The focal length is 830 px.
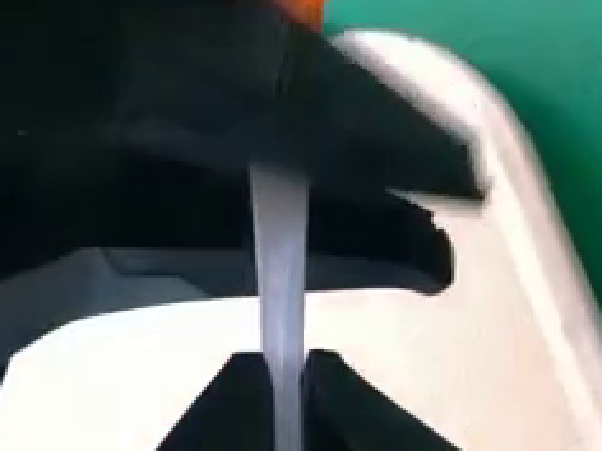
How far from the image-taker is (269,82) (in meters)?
0.115

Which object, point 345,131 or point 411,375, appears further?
point 411,375

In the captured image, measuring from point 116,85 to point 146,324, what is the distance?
250mm

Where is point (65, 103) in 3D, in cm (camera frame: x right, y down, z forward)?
(-3.2, -1.7, 11.0)

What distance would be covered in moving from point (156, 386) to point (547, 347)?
0.546 feet

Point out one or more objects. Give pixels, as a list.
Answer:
- fork (276,263)

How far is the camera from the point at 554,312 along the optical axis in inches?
8.83

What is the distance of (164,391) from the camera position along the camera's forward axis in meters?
0.340

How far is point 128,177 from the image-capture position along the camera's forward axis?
134 mm

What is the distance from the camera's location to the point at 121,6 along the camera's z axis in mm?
108

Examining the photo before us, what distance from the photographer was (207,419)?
0.272 feet

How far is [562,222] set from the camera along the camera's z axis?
0.228m

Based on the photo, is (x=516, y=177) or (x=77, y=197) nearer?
(x=77, y=197)

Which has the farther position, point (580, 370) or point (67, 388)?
point (67, 388)

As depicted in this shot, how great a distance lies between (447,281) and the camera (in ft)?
0.485

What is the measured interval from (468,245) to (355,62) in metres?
0.150

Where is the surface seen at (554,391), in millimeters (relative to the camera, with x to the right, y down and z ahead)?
(72, 48, 245)
